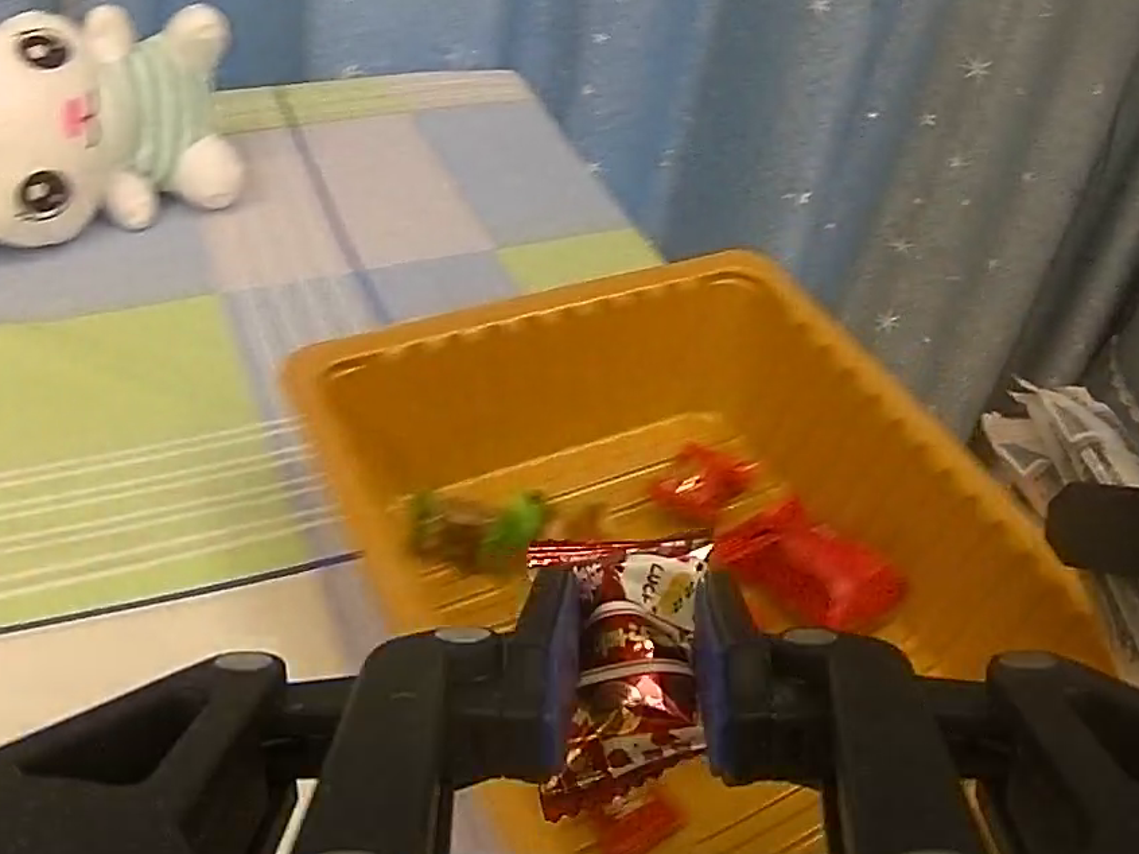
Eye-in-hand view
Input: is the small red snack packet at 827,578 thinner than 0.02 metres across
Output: No
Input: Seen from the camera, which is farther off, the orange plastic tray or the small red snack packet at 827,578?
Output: The orange plastic tray
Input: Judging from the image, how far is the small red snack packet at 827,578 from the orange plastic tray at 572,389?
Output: 0.130 metres
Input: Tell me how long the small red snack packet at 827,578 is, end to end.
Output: 0.066 metres
